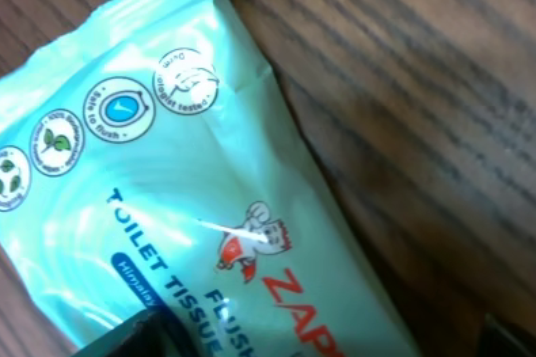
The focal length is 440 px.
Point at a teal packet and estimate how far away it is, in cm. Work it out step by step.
Pixel: (129, 148)
Edge pixels: (70, 338), (322, 178)
Span in the image = √((322 − 70)² + (338 − 178)²) = 299 px
Real span ≈ 6.8 cm
Distance from the camera = focal length × real span / span in the image = 440 × 6.8 / 299 = 10.0 cm
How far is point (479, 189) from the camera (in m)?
0.106
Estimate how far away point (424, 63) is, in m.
0.106
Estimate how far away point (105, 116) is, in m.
0.094
